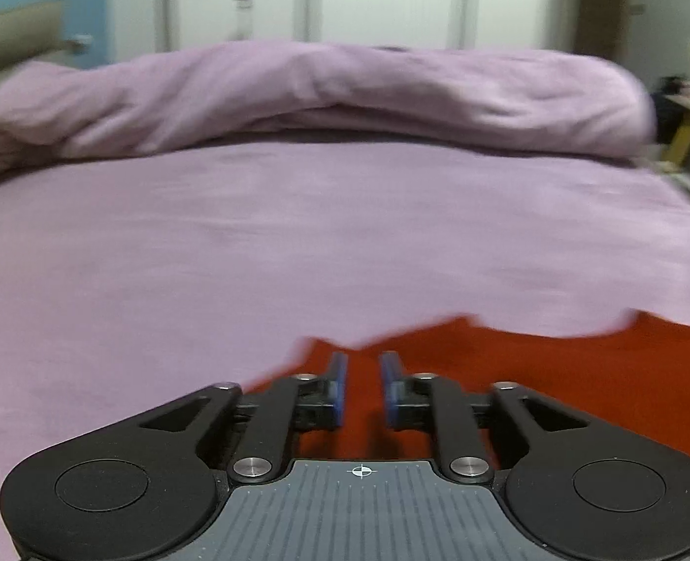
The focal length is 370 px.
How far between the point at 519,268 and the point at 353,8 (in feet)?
5.80

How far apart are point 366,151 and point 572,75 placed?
0.52 m

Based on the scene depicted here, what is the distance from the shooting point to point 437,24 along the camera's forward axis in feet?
4.88

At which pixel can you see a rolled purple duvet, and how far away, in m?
[310, 93], 0.557 m

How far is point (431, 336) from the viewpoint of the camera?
0.24m

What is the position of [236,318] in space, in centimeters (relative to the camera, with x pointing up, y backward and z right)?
(-2.9, -27.3, -8.4)

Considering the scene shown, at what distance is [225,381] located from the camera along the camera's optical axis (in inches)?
8.99

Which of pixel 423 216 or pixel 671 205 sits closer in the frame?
pixel 423 216

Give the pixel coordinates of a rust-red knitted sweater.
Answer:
(555, 388)

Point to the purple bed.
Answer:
(310, 241)

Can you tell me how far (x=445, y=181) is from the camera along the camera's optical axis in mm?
465

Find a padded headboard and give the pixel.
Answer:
(8,39)

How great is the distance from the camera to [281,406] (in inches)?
3.37

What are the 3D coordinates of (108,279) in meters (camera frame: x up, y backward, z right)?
(0.000, -0.306, -0.231)

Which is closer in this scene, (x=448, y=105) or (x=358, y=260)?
(x=358, y=260)

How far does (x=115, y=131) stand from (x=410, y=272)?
618mm

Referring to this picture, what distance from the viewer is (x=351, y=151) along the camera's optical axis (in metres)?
0.55

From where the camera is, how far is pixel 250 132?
0.62 meters

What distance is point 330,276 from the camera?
12.31 inches

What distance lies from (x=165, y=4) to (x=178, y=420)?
2.23 meters

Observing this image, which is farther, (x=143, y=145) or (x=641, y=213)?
(x=143, y=145)
